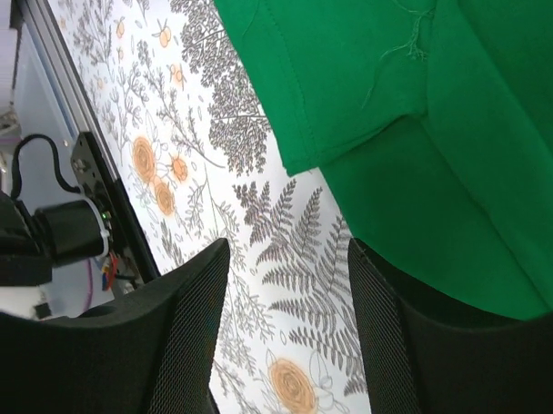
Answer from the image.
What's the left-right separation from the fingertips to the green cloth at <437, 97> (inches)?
2 right
